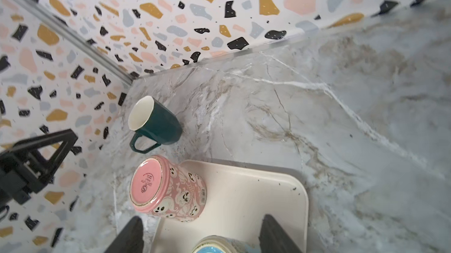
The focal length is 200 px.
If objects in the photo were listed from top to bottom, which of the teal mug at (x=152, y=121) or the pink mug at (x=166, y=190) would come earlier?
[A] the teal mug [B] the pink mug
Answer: [A]
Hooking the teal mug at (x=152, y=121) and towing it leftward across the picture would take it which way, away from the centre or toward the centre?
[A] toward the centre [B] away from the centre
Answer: [B]
